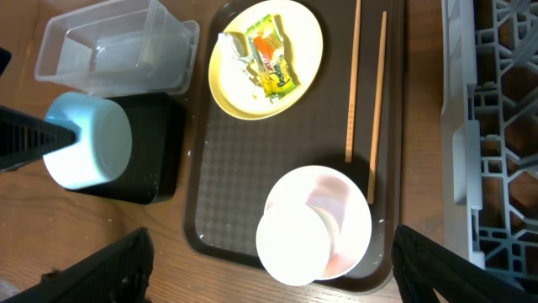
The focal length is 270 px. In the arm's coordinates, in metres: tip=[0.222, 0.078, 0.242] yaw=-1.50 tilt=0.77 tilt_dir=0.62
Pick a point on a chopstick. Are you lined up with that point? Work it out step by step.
Chopstick: pixel (383, 21)
Where the gripper would land if it went straight down: (361, 223)
Offset right in the picture ≈ 0.038 m
Offset up in the picture ≈ 0.242 m
Picture right, in the arm's axes = (cos(yaw), sin(yaw)) = (cos(-1.50), sin(-1.50)) = (0.071, -0.997)
Picture up, in the arm's axes = (-sin(yaw), cos(yaw)) = (0.997, 0.071)
Move = offset right × picture right + offset up × picture up = 0.038 × (0.071, -0.997) + 0.242 × (0.997, 0.071) = (0.244, -0.021) m
New position = tip + move = (0.222, 0.078) + (0.244, -0.021) = (0.466, 0.057) m
Length of the move = √(0.244² + (-0.021)²) = 0.245 m
Lined up (within 0.02 m)? 0.245 ≥ 0.02, so no
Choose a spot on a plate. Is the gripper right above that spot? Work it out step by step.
Plate: pixel (298, 24)
Where the gripper would land if it went straight down: (361, 223)
Offset right in the picture ≈ -0.072 m
Offset up in the picture ≈ 0.269 m
Picture right, in the arm's axes = (cos(yaw), sin(yaw)) = (cos(-1.50), sin(-1.50)) = (0.071, -0.997)
Picture up, in the arm's axes = (-sin(yaw), cos(yaw)) = (0.997, 0.071)
Move = offset right × picture right + offset up × picture up = -0.072 × (0.071, -0.997) + 0.269 × (0.997, 0.071) = (0.263, 0.091) m
New position = tip + move = (0.222, 0.078) + (0.263, 0.091) = (0.485, 0.169) m
Length of the move = √(0.263² + 0.091²) = 0.278 m
Lined up (within 0.02 m)? 0.278 ≥ 0.02, so no
